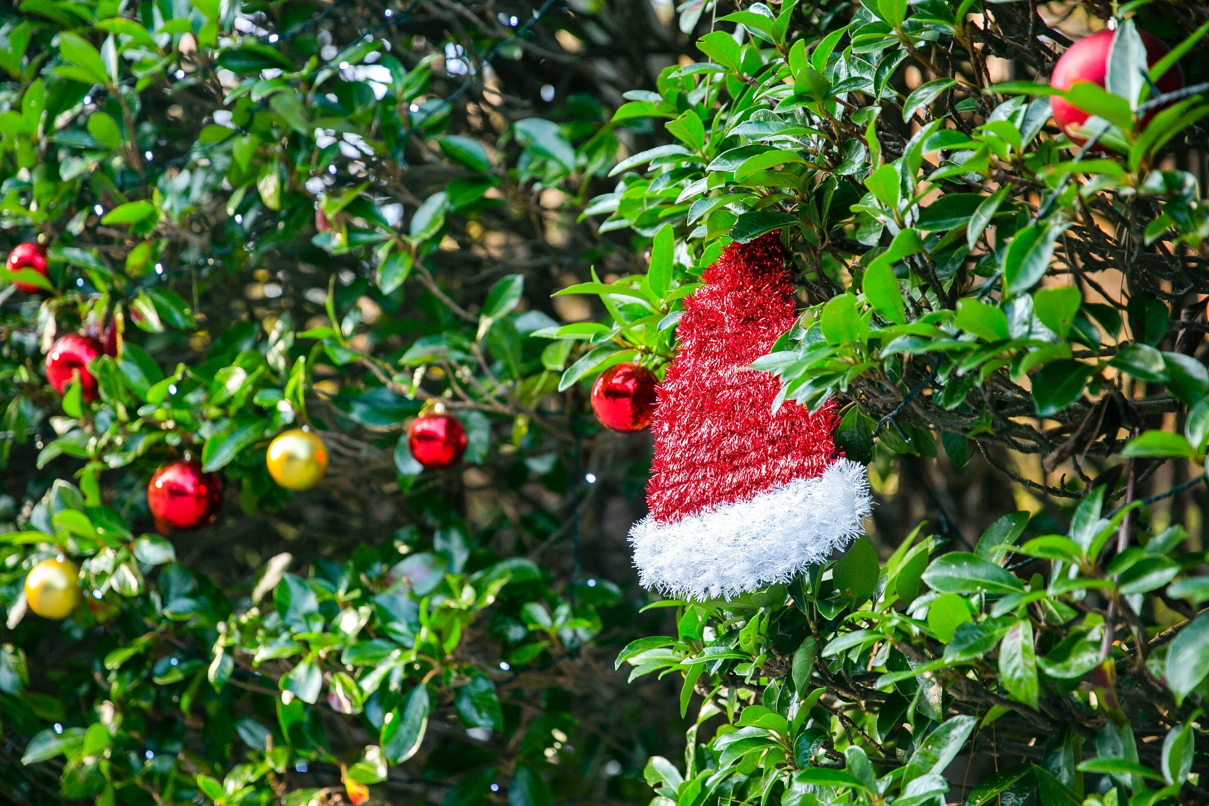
real length of the tinsel santa hat near column 739, row 447 = 291 millimetres
object width the red bauble near column 1097, row 72 = 86 millimetres
nearer the camera, the tinsel santa hat near column 739, row 447 or the red bauble near column 1097, row 72 = The red bauble
